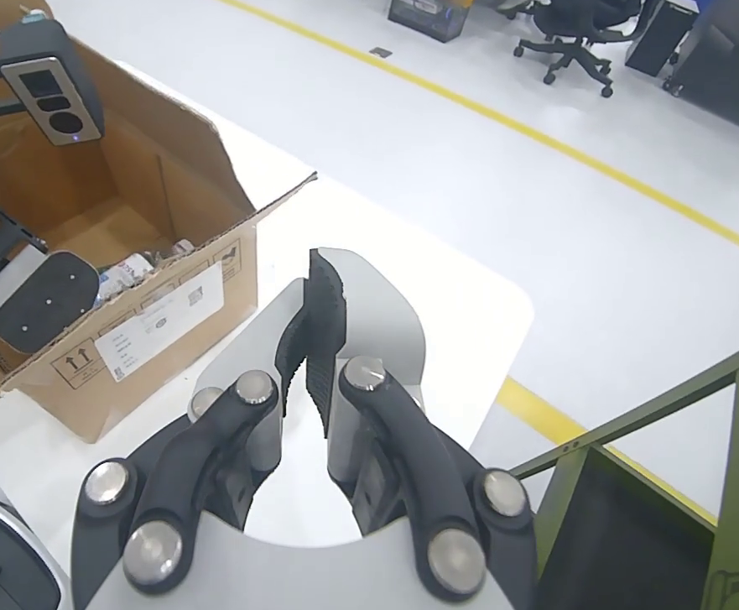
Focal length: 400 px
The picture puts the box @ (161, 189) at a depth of 44.1 cm.
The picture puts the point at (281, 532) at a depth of 37.0 cm.
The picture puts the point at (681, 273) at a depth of 171.9 cm.
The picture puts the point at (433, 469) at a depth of 7.2 cm.
